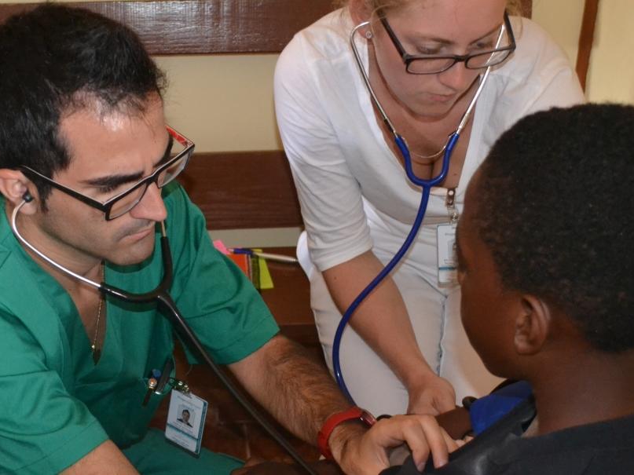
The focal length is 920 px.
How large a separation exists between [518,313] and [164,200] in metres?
0.71

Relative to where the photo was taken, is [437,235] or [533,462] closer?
[533,462]

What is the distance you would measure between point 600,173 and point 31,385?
78 cm

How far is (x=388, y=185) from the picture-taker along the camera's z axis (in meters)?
1.83

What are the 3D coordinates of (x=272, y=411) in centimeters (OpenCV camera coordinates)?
(-8, 29, 156)

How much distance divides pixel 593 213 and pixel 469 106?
83 centimetres

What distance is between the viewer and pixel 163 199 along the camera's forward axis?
154cm

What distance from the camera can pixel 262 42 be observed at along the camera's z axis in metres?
2.31

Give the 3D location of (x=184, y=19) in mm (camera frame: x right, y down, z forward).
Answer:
(-330, -542, 2278)

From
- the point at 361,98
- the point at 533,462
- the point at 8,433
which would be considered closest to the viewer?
the point at 533,462

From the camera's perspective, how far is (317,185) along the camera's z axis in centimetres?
183

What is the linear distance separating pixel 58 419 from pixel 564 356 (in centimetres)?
67

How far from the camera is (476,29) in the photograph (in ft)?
4.88

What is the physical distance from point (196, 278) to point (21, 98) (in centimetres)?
46

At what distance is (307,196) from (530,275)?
36.1 inches

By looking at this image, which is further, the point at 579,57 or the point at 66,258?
the point at 579,57

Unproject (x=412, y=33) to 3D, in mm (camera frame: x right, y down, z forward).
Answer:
(158, -336, 1516)

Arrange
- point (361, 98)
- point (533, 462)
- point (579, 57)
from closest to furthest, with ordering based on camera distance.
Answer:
1. point (533, 462)
2. point (361, 98)
3. point (579, 57)

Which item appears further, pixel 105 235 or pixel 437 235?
pixel 437 235

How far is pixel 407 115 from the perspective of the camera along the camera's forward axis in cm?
178

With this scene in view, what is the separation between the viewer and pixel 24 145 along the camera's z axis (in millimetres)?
1263

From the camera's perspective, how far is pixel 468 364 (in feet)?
6.12

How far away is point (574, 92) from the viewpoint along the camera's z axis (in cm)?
172
